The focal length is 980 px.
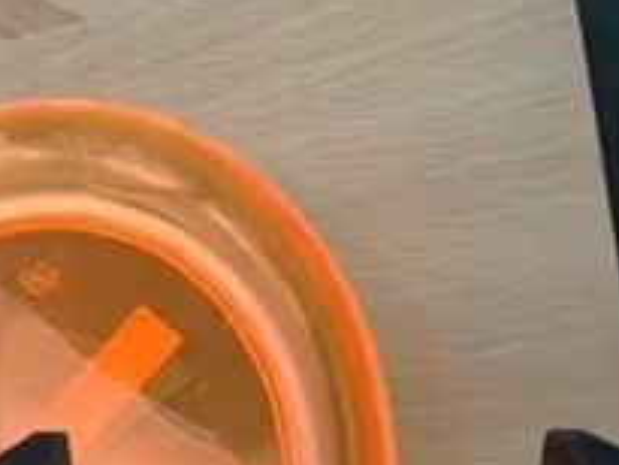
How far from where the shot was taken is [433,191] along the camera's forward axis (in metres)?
0.177

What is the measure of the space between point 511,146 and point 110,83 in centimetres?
8.8

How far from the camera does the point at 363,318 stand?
0.536ft

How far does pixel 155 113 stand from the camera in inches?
8.05

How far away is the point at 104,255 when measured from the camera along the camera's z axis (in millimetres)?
189

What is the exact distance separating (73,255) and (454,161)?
0.075 m

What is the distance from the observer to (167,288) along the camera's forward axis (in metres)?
0.182

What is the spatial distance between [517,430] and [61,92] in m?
0.123

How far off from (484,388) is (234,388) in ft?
0.144

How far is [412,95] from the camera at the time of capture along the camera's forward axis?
0.619 feet

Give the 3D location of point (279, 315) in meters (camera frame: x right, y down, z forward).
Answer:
(-0.006, 0.015, 0.170)

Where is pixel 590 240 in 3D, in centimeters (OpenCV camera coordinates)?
(4.5, 0.2, 16.3)

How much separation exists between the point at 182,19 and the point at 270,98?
3.2 centimetres

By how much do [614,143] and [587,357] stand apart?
0.033 meters

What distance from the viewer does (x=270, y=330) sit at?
0.169 meters

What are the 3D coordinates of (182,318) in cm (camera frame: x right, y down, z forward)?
(-2.4, 1.6, 18.0)

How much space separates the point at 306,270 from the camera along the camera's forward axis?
0.170 metres

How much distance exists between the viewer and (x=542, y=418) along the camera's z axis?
153 mm
